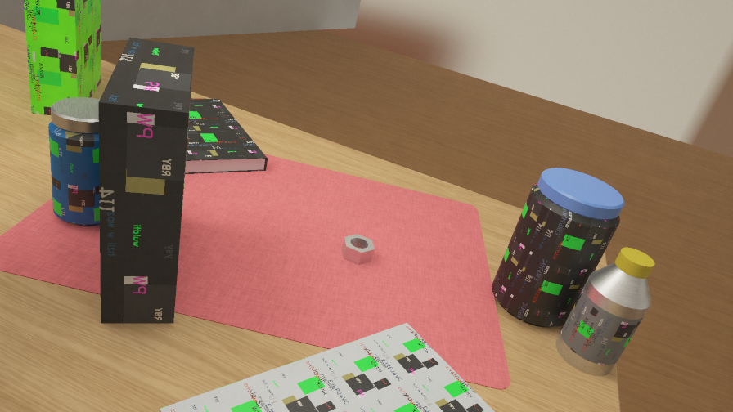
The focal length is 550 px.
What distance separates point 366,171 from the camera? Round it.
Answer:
32 inches.
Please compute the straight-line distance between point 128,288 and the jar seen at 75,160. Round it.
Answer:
6 inches.
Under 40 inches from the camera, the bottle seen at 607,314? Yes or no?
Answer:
Yes.
